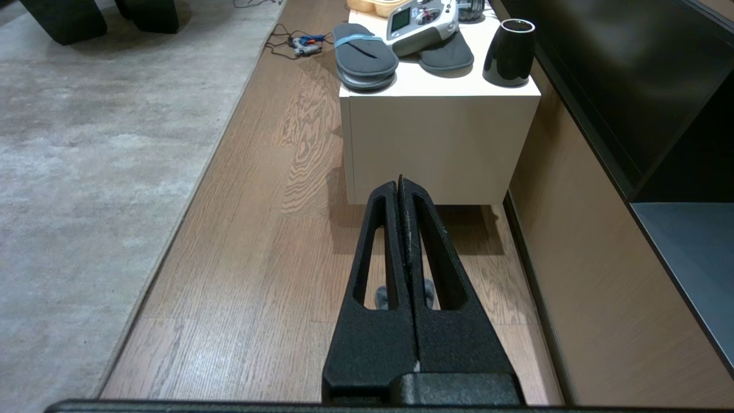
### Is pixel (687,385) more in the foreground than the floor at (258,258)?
yes

